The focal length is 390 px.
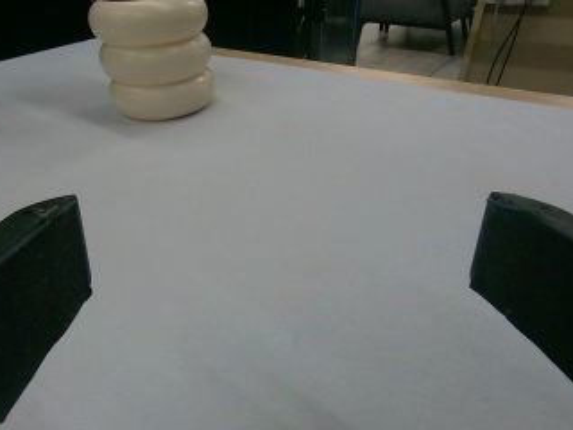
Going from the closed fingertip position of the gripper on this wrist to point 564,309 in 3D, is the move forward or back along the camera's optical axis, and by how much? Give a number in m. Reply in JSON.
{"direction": "back", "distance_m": 0.038}

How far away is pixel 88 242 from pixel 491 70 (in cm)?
151.4

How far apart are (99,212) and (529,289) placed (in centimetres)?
22.8

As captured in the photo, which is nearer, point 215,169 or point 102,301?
point 102,301

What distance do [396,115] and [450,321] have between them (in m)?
0.227

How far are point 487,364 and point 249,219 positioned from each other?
0.446 feet

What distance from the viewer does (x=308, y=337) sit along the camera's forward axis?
0.539 ft

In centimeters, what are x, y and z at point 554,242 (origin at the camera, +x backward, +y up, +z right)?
(-7.6, -0.5, 4.9)

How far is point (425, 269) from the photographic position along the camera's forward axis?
7.76 inches

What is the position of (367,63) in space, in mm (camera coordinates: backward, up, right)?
(-2995, 1142, 606)

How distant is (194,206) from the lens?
0.794ft

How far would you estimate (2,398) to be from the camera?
58 millimetres

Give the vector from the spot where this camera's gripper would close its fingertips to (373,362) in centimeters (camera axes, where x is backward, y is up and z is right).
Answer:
(-4.2, -5.1, 3.5)

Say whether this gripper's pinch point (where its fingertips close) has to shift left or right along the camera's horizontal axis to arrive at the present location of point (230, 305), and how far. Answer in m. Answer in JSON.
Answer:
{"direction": "left", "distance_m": 0.025}

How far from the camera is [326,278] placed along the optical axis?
192 millimetres

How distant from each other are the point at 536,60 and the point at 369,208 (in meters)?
1.377

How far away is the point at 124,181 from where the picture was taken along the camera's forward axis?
0.267 m

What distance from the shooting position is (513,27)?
129.8cm

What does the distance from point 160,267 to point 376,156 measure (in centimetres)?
17.6

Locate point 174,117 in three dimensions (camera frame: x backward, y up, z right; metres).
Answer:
(-0.359, 0.092, -0.106)

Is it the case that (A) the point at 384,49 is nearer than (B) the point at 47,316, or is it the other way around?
(B) the point at 47,316

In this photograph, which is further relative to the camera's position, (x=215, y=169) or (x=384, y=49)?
(x=384, y=49)

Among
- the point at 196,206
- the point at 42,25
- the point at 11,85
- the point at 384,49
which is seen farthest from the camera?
the point at 384,49

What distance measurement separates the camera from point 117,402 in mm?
140

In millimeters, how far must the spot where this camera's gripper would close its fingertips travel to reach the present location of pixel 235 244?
104

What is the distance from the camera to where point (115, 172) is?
0.277 metres

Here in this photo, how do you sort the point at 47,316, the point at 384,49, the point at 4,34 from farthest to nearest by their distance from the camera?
1. the point at 384,49
2. the point at 4,34
3. the point at 47,316
